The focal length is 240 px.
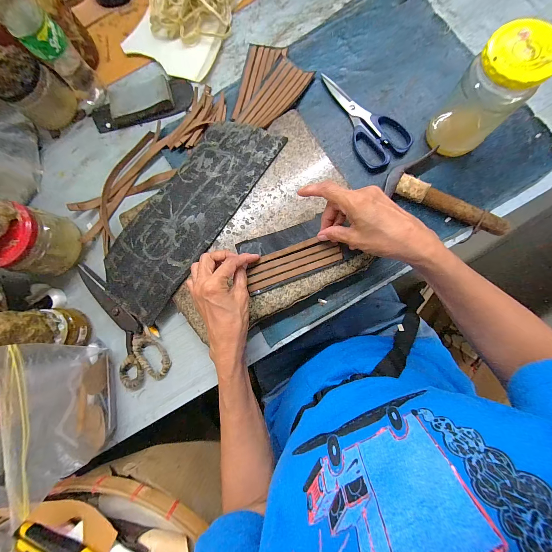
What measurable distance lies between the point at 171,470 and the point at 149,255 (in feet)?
1.106

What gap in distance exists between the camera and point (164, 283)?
35.2cm

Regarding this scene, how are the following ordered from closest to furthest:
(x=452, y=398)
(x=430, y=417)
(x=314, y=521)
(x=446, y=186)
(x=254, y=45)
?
(x=314, y=521) < (x=430, y=417) < (x=452, y=398) < (x=446, y=186) < (x=254, y=45)

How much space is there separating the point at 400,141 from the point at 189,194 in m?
0.329

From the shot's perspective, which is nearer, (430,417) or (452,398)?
(430,417)

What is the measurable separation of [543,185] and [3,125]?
2.711 feet

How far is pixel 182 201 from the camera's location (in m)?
0.363

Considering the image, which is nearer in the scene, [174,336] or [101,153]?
[174,336]

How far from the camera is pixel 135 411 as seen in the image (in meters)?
0.364

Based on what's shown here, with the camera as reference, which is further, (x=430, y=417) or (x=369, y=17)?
(x=369, y=17)

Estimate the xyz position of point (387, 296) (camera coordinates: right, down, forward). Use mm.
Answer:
(216, 40, 464)

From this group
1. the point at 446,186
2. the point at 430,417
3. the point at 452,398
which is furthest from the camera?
the point at 446,186

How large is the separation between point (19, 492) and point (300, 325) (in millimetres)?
339

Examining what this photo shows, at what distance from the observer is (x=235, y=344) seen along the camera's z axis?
0.948 feet

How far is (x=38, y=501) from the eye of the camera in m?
0.251

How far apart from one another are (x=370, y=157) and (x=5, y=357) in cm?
52.0

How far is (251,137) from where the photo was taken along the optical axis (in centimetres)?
36.6

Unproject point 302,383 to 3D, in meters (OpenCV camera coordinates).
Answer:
(0.043, 0.177, 0.392)

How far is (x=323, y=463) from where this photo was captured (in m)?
0.221

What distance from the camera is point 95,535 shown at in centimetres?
31.3

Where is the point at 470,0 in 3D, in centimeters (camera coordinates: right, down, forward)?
(30.7, -43.5, 37.7)

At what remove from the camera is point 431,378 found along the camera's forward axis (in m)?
0.348

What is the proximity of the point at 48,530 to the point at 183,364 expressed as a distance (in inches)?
9.83
